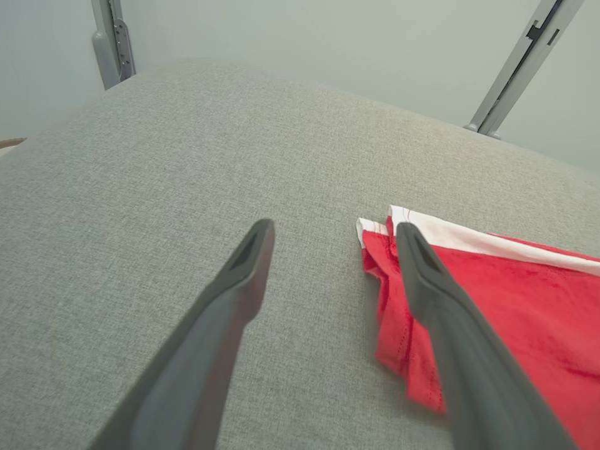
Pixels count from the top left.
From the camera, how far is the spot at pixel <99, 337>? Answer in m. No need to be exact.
0.18 meters
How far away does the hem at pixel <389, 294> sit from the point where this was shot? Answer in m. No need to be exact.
0.20 meters
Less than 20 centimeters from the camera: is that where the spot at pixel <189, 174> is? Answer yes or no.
No
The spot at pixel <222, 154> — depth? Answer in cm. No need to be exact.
29 centimeters
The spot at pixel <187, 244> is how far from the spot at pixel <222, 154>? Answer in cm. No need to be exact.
10 centimeters
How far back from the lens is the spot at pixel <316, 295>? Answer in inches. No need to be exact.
8 inches
